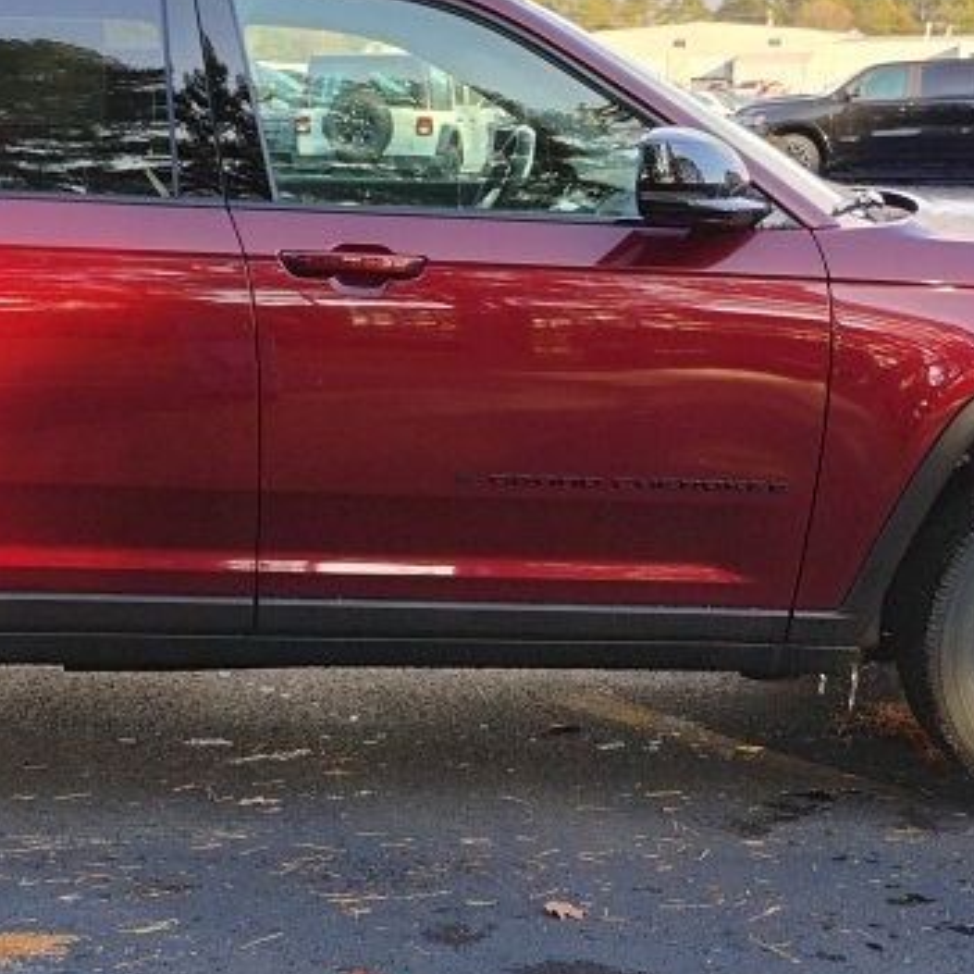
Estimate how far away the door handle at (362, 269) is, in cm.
436.2
